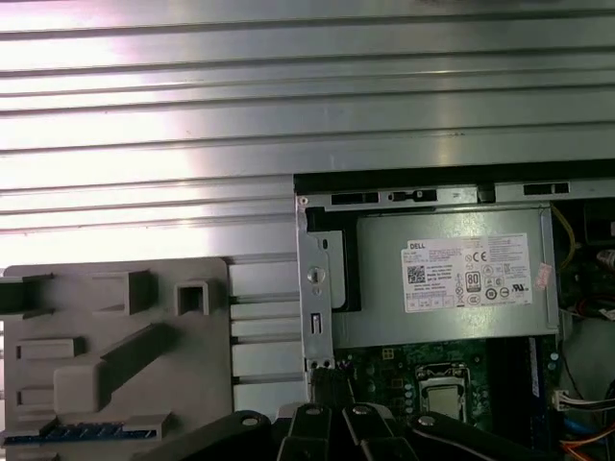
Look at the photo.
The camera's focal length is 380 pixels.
Is point (257, 28) out past 0.19 m from the camera? Yes or no?
Answer: yes
Distance of point (211, 267) from the lens? Give it in meters.
Answer: Roughly 0.374 m.
Does the gap between the lens and point (283, 65) exceed 0.2 m? Yes or no?
Answer: yes
How far away does point (64, 26) sit from the point where this was shot? Give it in meters.
Answer: Somewhere near 0.384 m.
What's the distance from my viewpoint to point (157, 269)? Give it in meters.
Answer: Depth: 0.373 m.
Can you tell how far point (361, 53) is from the camera? Give it in meters.
Answer: 0.388 m from the camera.
What's the camera's distance to point (585, 421)? Give it in meters.
Answer: It's 0.345 m away.
